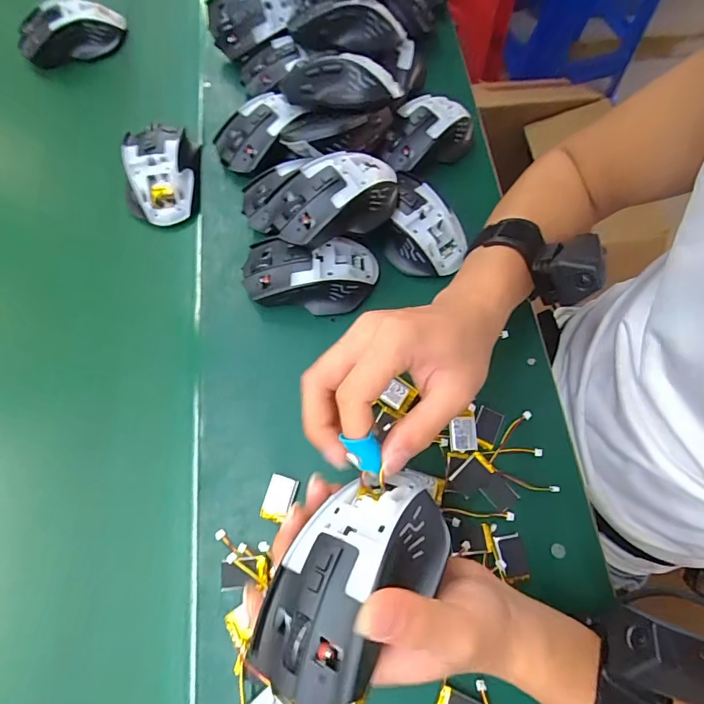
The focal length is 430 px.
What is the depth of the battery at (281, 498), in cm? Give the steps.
Endpoints: (287, 476), (271, 521)
Real size ≈ 3.6 cm
Size in pixels = √((287 − 271)² + (521 − 476)²) = 48 px
Depth = focal length × real size / size in pixels = 430 × 3.6 / 48 = 32.2 cm
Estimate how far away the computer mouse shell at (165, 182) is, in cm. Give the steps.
Endpoints: (160, 124), (160, 228)
Real size ≈ 10.1 cm
Size in pixels = 228 − 124 = 104 px
Depth = focal length × real size / size in pixels = 430 × 10.1 / 104 = 41.8 cm
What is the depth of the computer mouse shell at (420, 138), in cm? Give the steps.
Endpoints: (386, 134), (473, 134)
Real size ≈ 8.7 cm
Size in pixels = 473 − 386 = 87 px
Depth = focal length × real size / size in pixels = 430 × 8.7 / 87 = 43.0 cm
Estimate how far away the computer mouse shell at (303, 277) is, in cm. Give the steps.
Endpoints: (242, 276), (379, 276)
Real size ≈ 12.0 cm
Size in pixels = 379 − 242 = 137 px
Depth = focal length × real size / size in pixels = 430 × 12.0 / 137 = 37.7 cm
